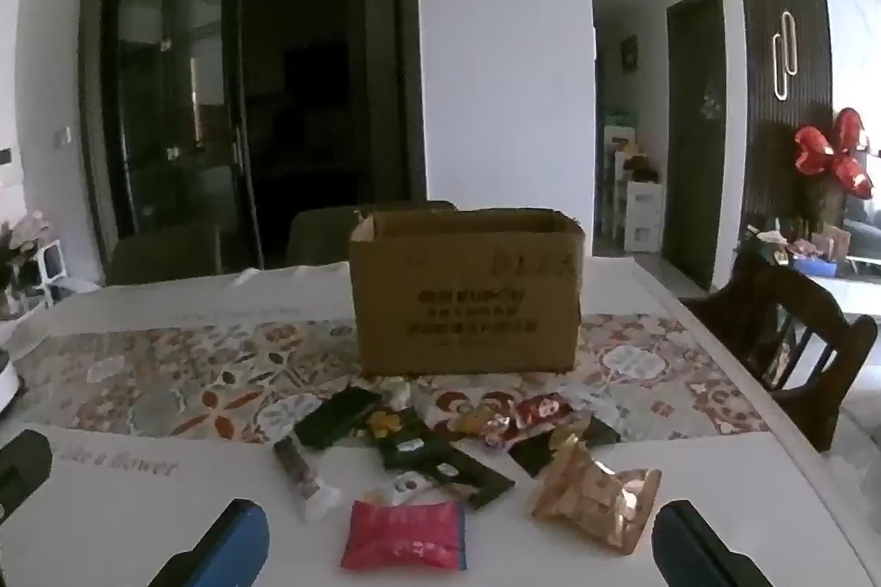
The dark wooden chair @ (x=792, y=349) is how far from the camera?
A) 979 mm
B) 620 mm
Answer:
B
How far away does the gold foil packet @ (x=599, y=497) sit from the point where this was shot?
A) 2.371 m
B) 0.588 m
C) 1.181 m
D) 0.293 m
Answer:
D
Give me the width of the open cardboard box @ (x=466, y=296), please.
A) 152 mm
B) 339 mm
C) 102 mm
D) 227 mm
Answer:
D
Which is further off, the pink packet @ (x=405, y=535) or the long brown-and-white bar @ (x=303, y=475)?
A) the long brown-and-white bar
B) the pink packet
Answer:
A
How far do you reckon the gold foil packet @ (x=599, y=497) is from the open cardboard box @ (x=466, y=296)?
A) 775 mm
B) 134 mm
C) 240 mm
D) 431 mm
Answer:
C
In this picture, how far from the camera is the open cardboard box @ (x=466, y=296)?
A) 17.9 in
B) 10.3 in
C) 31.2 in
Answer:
A
